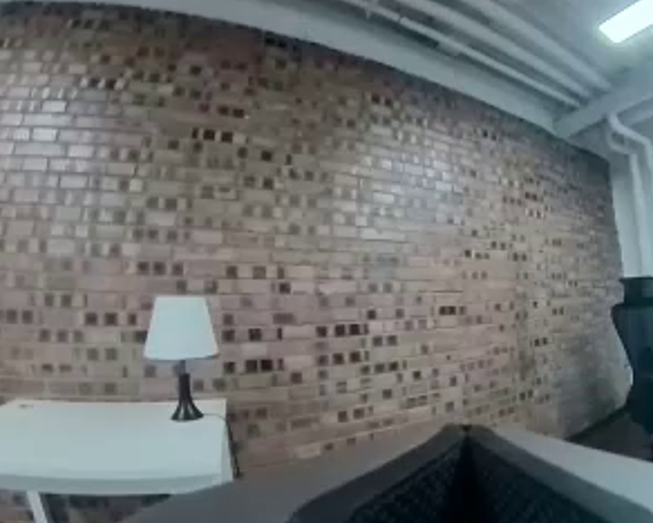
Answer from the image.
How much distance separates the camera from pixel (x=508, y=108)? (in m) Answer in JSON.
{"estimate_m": 2.018}
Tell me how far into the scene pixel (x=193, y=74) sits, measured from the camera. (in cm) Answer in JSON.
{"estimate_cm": 143.7}
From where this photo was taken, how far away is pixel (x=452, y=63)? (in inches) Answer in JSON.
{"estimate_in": 75.0}
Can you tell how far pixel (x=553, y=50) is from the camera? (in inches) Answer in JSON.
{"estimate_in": 60.0}
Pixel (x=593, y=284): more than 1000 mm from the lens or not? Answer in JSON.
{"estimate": true}
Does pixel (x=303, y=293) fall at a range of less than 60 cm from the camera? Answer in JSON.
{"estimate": false}
